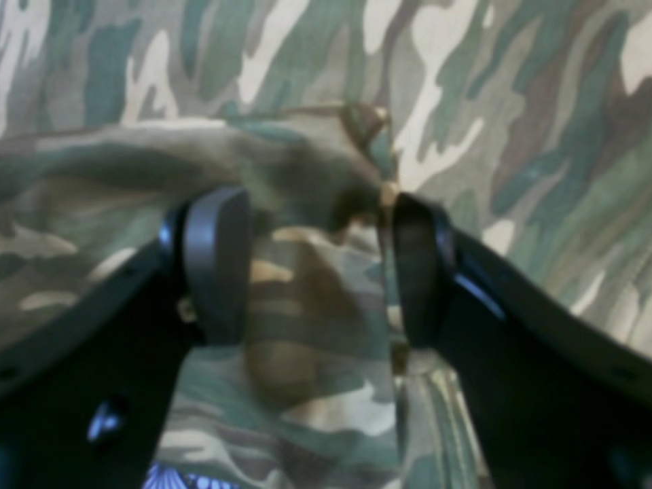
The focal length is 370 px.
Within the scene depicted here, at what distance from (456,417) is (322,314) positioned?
58 mm

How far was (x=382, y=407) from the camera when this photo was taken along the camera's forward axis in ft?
0.428

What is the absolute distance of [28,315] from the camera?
13.3 cm

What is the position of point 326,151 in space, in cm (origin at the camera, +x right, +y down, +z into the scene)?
(0.0, -2.8, 11.2)

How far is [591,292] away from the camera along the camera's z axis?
119 mm

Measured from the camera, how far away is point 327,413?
135 millimetres

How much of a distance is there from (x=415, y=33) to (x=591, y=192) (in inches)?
2.86

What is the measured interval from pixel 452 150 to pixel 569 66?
40mm

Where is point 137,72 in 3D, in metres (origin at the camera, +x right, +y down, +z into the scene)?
(-0.068, -0.062, 0.133)

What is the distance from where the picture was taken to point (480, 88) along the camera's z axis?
11.5 centimetres

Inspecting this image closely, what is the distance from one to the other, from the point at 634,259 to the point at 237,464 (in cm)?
15.7

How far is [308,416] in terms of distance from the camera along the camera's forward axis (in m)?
0.137

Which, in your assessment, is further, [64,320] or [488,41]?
[488,41]

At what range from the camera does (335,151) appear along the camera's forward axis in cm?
11.2

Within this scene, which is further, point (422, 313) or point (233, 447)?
point (233, 447)

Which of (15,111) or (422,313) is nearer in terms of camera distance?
(422,313)

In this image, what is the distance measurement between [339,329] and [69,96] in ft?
0.434

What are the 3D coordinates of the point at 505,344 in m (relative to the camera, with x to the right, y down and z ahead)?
(0.033, 0.018, 0.068)

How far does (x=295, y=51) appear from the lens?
124 millimetres

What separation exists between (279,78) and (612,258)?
12.1 centimetres

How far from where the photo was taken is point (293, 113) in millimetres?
119
